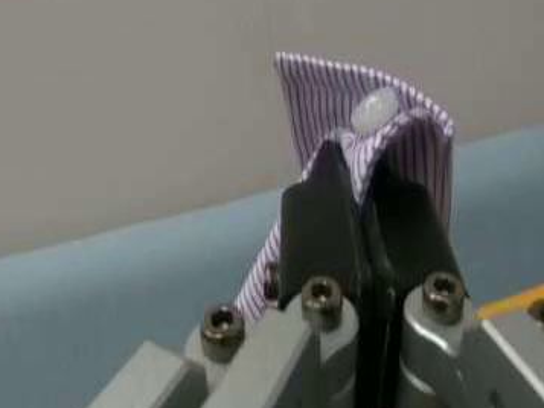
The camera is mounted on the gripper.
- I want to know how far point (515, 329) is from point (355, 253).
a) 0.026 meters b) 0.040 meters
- b) 0.040 meters
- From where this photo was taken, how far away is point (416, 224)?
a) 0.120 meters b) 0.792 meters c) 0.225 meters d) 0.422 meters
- a) 0.120 meters
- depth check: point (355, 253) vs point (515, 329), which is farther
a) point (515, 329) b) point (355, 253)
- b) point (355, 253)
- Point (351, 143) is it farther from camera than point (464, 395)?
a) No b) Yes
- b) Yes
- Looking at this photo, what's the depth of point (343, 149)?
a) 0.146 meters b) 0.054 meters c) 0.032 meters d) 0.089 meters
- a) 0.146 meters
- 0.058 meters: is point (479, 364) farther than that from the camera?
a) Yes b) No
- a) Yes
